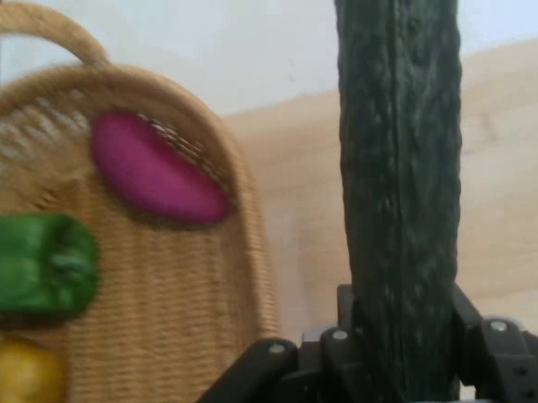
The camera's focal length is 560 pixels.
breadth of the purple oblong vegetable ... 4.7 cm.
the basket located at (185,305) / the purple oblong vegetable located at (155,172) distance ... 9.1 cm.
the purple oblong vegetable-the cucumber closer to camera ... The cucumber.
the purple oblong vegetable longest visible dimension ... 10.6 cm.
